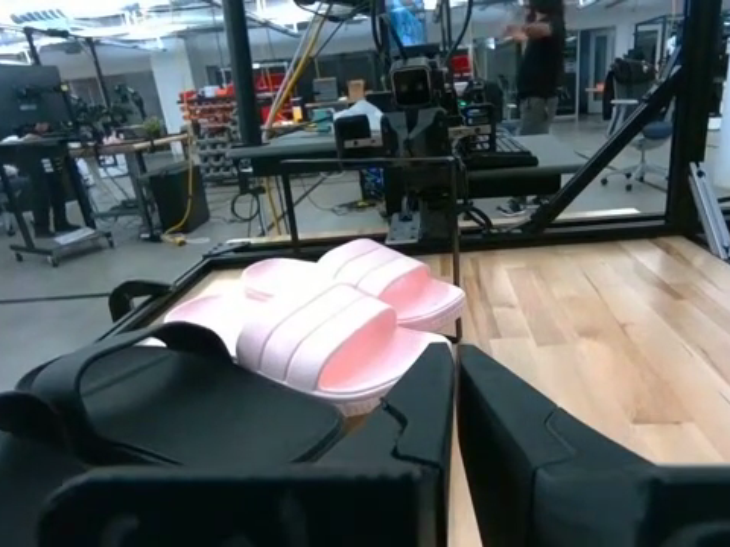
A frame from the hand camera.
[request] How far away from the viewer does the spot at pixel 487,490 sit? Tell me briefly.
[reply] About 7.6 cm.
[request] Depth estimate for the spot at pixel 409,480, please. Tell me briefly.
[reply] About 3.5 cm from the camera.
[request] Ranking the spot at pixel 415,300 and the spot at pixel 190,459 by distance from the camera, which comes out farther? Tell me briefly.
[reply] That's the spot at pixel 415,300.
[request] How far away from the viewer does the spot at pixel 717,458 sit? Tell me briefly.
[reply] It's roughly 32.8 cm from the lens.
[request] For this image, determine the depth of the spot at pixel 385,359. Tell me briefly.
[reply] The camera is 38.1 cm from the spot at pixel 385,359.
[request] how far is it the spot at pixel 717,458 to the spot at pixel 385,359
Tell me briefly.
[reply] Straight line: 25.1 cm.
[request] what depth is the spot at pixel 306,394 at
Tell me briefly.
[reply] Its depth is about 34.8 cm.
